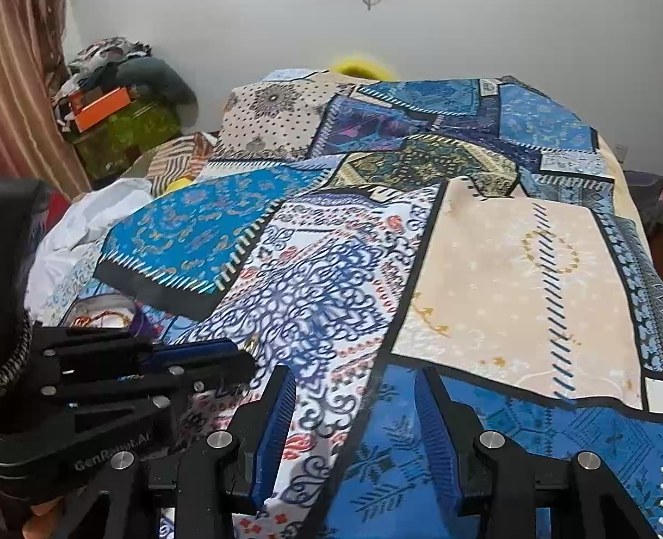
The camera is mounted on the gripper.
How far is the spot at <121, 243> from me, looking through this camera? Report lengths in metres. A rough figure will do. 0.34 m.
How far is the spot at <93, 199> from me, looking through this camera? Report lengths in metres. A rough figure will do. 0.81 m.
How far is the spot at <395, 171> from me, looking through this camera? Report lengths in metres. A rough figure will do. 0.40 m.
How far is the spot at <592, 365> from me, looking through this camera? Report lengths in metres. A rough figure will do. 0.15 m.
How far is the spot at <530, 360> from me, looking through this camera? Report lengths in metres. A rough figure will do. 0.16 m.
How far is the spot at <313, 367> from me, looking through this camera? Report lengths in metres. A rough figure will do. 0.17 m.
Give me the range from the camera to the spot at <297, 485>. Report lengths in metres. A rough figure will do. 0.12 m.
